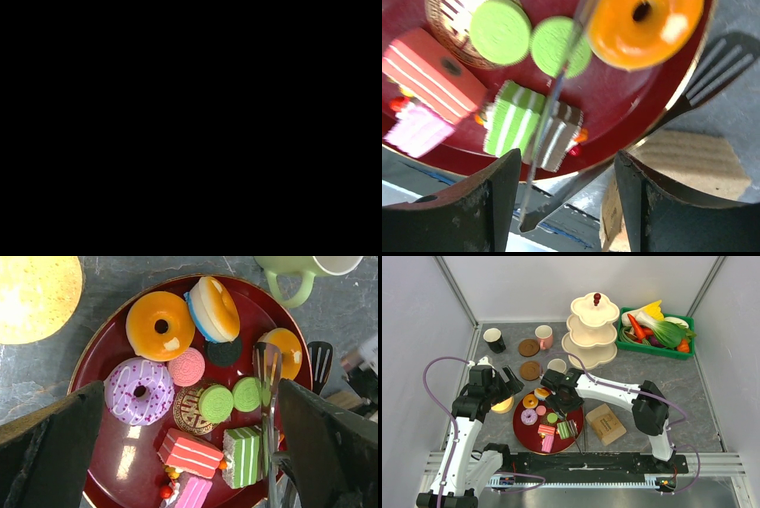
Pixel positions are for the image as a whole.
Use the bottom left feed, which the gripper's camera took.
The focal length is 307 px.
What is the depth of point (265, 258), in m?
0.345
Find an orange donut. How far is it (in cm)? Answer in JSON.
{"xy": [286, 349], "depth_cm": 36.3}
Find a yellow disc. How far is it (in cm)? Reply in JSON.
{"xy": [6, 272], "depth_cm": 23.0}
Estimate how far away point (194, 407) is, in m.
0.356
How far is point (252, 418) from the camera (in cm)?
39.3
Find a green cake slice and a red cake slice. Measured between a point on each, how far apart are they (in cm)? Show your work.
Green cake slice: at (242, 457), depth: about 36.1 cm
Red cake slice: at (189, 453), depth: about 33.1 cm
Offset in the image plane: about 6.4 cm
Depth offset = 36.1 - 33.1 = 3.0 cm
Total distance = sqrt(offset in the image plane^2 + depth offset^2) = sqrt(6.4^2 + 3.0^2) = 7.1 cm
